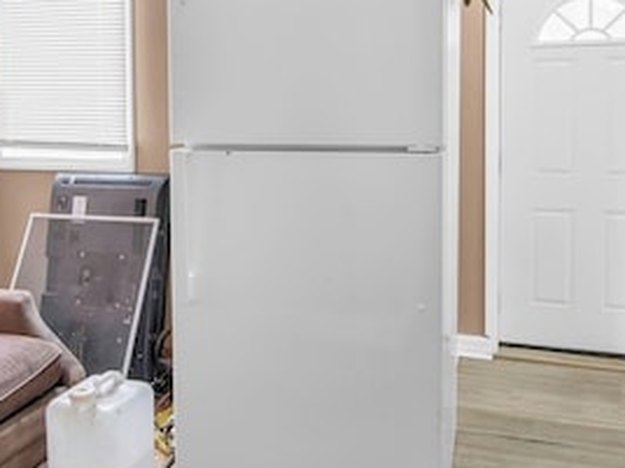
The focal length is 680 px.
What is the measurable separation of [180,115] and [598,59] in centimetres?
249

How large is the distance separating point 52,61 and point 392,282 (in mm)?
2305

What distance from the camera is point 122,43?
3.19 metres

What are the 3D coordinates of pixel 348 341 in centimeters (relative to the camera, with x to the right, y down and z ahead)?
(10, 29, 199)

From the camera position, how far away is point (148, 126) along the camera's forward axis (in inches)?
129

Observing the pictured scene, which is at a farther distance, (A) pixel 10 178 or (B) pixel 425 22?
(A) pixel 10 178

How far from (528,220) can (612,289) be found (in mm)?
545

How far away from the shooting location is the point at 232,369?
83.0 inches

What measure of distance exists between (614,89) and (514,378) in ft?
5.12

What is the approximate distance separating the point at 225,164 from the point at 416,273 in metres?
0.63

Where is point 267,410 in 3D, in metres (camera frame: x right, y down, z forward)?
(-0.14, 0.51, 2.10)

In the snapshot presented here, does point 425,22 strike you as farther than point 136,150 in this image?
No

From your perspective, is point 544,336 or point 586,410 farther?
point 544,336

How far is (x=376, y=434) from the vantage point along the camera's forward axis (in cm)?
201

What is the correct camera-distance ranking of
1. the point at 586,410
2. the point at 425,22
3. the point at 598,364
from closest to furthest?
the point at 425,22 → the point at 586,410 → the point at 598,364

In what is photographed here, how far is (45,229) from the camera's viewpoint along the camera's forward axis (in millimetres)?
3363

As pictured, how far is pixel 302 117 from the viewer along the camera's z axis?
191 cm

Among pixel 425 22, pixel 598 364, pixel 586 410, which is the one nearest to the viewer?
pixel 425 22

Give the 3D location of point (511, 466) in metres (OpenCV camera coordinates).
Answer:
(0.72, 0.82, 2.66)

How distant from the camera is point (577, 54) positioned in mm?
3566

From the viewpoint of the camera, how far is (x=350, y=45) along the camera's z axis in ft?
6.02

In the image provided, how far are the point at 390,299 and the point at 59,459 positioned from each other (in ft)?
4.03

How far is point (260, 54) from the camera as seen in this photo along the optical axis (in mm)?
1912
